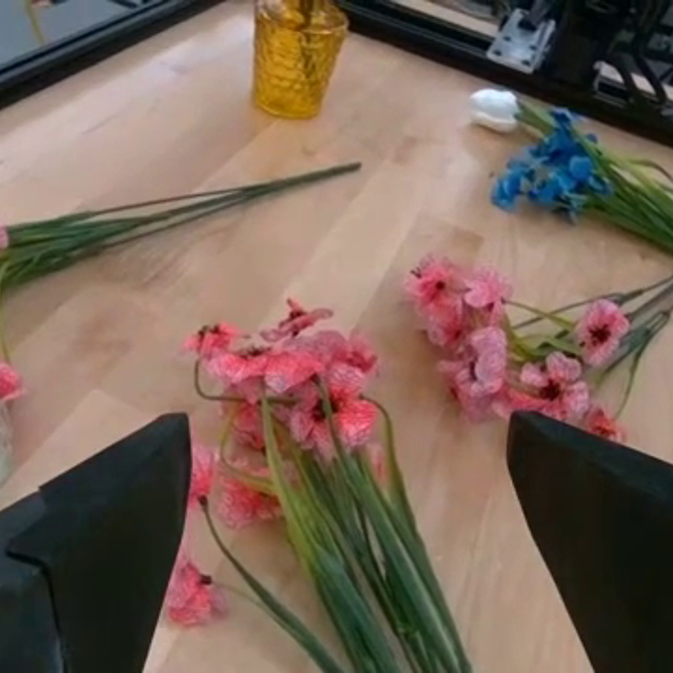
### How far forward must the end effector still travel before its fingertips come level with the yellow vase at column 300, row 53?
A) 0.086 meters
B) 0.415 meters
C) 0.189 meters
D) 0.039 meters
B) 0.415 meters

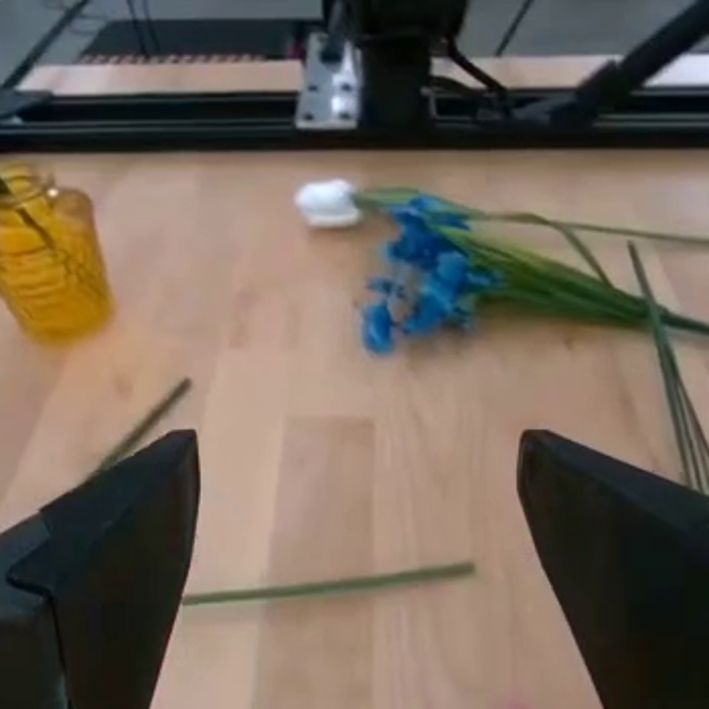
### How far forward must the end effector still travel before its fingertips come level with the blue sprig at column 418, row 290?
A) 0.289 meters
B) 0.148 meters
A) 0.289 meters

